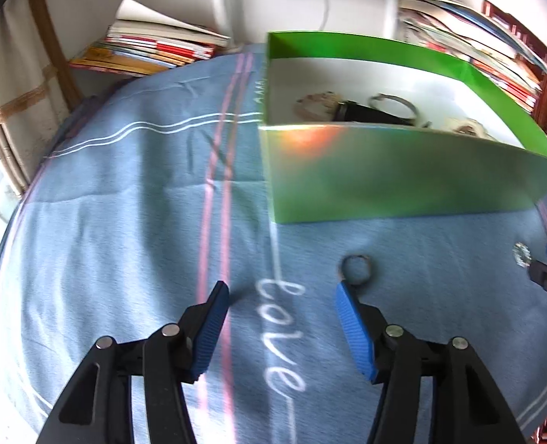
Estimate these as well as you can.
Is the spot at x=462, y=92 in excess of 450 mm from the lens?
No
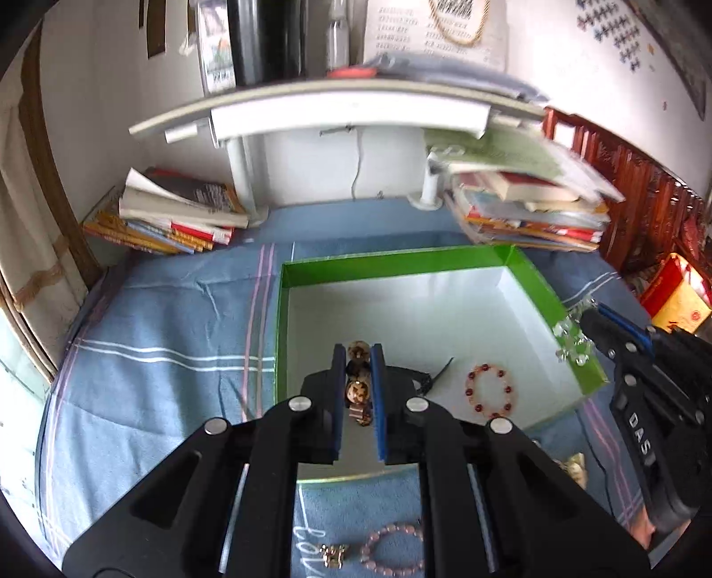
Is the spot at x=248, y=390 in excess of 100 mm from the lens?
Yes
